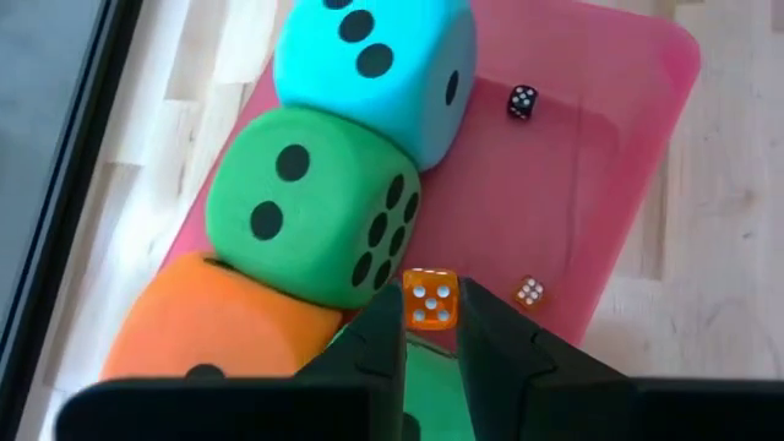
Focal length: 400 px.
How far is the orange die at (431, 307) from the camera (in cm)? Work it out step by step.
True size ≈ 1.6 cm
Endpoints: (431, 270), (431, 330)
Size in pixels = 330 - 270 = 60 px
Distance from the camera = focal length * true size / size in pixels = 400 * 1.6 / 60 = 10.7 cm
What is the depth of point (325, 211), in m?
0.16
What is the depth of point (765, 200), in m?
0.19
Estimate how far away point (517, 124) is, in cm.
22.9
